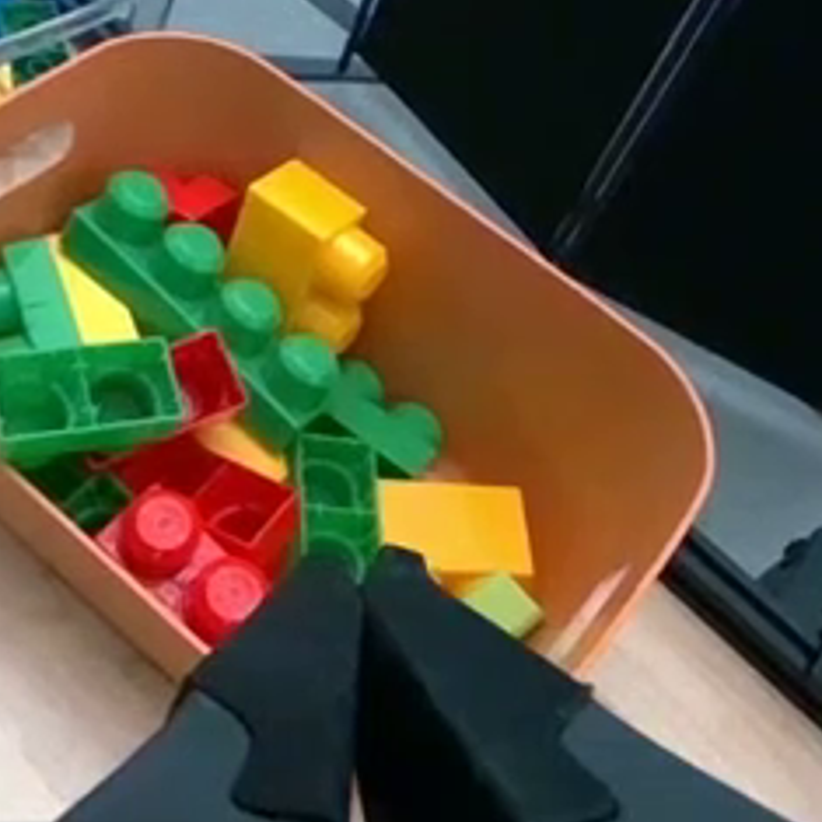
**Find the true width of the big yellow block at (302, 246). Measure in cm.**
Somewhere near 6.4cm.

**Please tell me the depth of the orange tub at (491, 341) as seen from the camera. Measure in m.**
That's 0.440m.

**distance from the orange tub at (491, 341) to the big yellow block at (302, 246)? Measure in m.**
Around 0.082m, point to point.

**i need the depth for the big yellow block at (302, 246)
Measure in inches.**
Looks like 17.3in.

